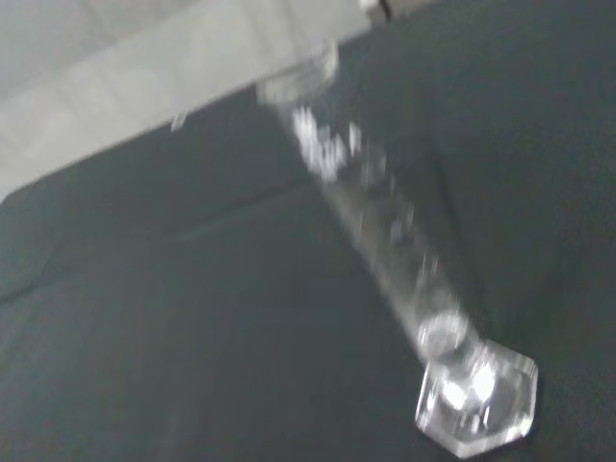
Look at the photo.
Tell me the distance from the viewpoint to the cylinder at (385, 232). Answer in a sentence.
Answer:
By my estimate, the cylinder at (385, 232) is 218 mm from the camera.
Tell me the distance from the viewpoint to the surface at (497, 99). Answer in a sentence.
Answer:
By my estimate, the surface at (497, 99) is 509 mm from the camera.
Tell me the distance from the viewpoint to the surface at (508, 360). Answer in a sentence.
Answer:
By my estimate, the surface at (508, 360) is 300 mm from the camera.
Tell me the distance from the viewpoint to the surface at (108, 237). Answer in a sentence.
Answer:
By my estimate, the surface at (108, 237) is 657 mm from the camera.
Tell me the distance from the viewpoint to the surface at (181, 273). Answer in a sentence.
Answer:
By my estimate, the surface at (181, 273) is 523 mm from the camera.
